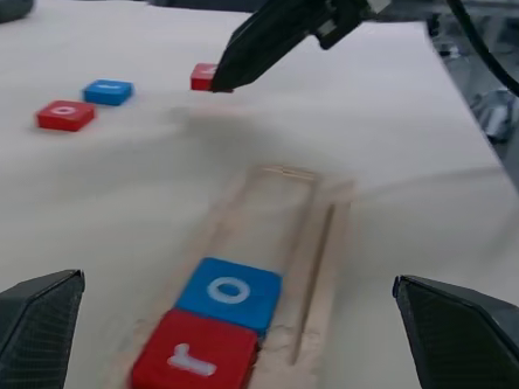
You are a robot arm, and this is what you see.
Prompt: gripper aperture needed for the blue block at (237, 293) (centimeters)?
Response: Something like 3.6 cm.

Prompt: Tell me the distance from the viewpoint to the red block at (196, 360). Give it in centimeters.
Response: Its depth is about 15.4 cm.

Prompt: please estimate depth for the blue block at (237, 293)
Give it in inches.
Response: The camera is 7.2 in from the blue block at (237, 293).

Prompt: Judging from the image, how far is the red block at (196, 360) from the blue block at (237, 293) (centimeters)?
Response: roughly 3.8 cm

